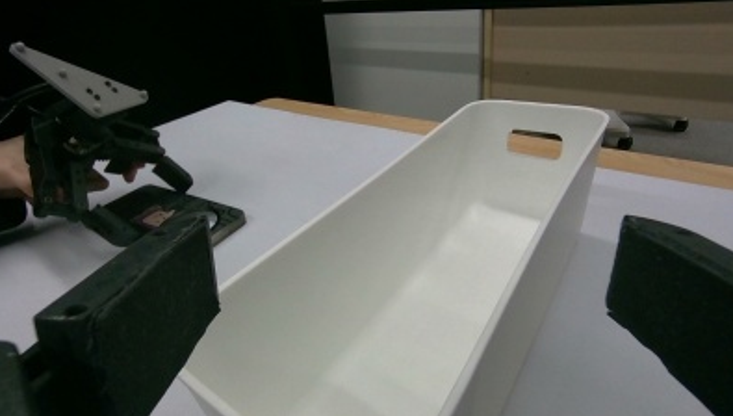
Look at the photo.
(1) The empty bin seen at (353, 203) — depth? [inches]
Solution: 8.3 inches
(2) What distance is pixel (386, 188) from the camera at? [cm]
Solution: 23.3 centimeters
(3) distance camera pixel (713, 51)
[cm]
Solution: 111.0 centimeters
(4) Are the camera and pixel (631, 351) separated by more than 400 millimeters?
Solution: nope
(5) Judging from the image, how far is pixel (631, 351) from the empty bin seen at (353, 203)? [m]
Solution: 0.171 meters
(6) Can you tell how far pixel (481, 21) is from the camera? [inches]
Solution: 55.8 inches
